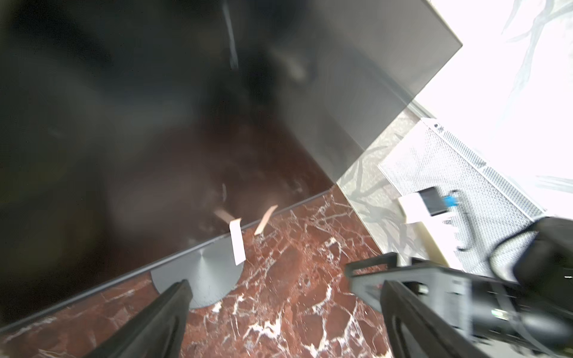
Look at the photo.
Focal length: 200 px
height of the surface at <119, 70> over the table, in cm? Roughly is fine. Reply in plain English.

Measured up from the table, the surface at <119, 70> is at 44 centimeters.

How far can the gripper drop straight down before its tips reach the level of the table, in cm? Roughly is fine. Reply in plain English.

To bring its tips level with the table, the hand must descend 41 centimeters.

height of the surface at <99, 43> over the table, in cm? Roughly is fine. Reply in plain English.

Measured up from the table, the surface at <99, 43> is at 46 centimeters.

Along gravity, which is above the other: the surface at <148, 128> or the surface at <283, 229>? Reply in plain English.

Of the surface at <148, 128> and the surface at <283, 229>, the surface at <148, 128> is higher.

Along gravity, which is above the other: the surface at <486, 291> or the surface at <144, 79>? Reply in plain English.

Of the surface at <486, 291> and the surface at <144, 79>, the surface at <144, 79> is higher.

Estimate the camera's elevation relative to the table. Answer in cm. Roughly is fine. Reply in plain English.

The camera is 51 centimeters above the table.

